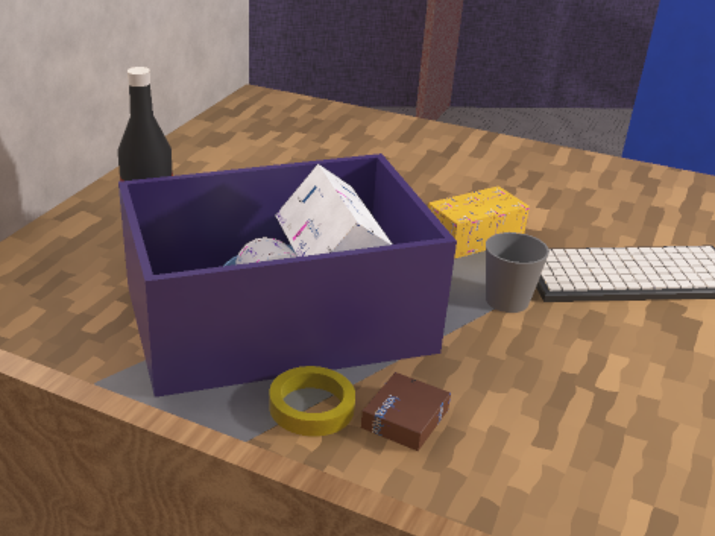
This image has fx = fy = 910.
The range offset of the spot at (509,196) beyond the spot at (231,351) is 15 inches.
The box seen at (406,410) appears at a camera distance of 42 inches.
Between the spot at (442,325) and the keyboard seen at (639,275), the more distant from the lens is the keyboard seen at (639,275).
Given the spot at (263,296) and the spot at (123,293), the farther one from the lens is the spot at (123,293).
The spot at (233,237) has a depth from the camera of 51 inches.
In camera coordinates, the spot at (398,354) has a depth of 47 inches.
